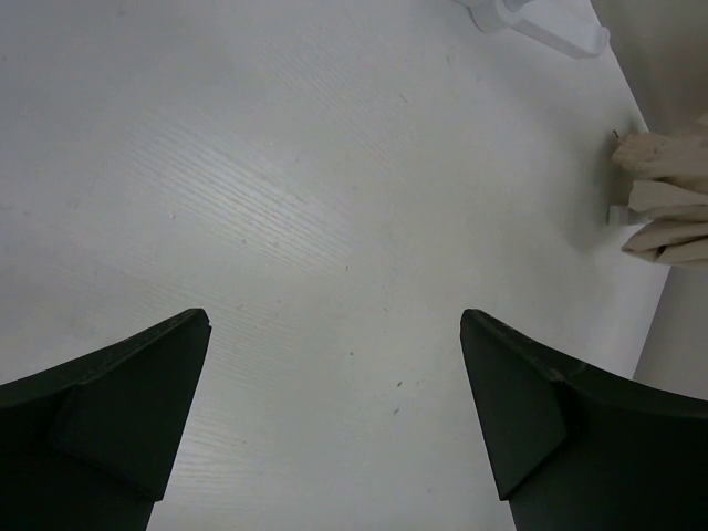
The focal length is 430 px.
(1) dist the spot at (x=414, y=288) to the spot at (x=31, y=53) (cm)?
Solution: I get 30.5 centimetres.
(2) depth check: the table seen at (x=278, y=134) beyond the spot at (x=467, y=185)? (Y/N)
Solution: N.
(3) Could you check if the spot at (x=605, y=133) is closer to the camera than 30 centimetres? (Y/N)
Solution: N.
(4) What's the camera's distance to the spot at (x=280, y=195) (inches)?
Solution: About 11.9 inches.
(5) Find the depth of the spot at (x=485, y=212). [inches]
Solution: Somewhere near 17.2 inches.
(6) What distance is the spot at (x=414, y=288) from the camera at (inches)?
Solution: The camera is 15.5 inches from the spot at (x=414, y=288).
